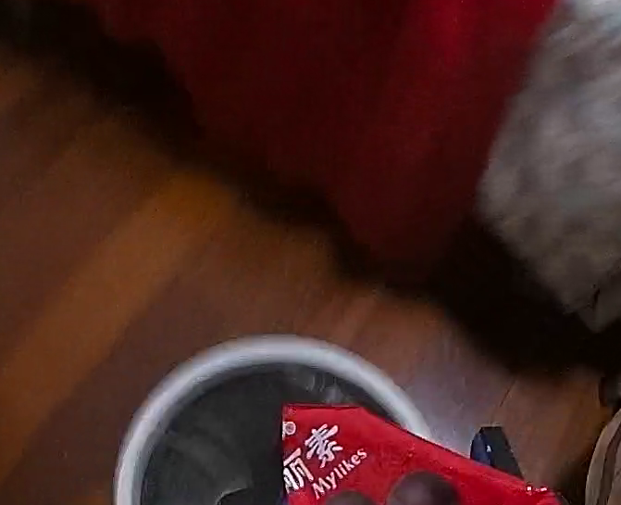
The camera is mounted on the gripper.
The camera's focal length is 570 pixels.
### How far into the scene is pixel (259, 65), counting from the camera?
The camera is 26.4 in from pixel (259, 65).

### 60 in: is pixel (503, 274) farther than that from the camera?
Nope.

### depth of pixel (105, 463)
The camera is 25.8 in from pixel (105, 463).

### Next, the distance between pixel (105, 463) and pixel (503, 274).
~24.0 in

